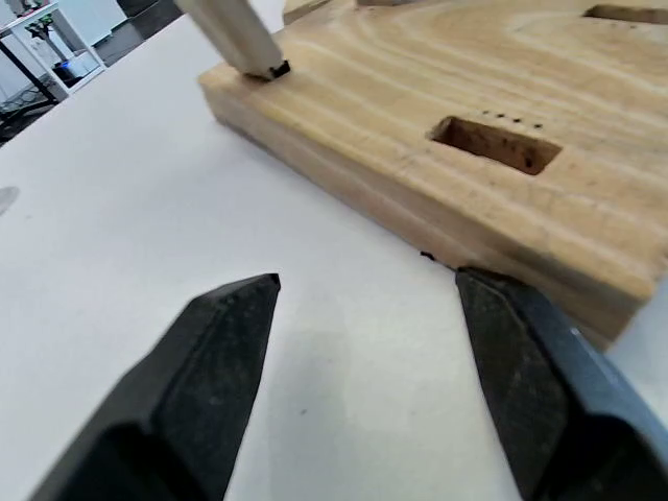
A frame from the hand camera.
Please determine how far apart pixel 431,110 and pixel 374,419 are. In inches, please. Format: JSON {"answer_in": 4}
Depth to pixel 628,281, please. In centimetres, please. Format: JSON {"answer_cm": 6}
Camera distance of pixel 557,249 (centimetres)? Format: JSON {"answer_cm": 7}
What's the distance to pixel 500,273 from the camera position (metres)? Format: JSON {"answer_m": 0.08}
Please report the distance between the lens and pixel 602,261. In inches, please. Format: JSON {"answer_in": 3}
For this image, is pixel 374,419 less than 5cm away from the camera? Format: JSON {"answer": false}
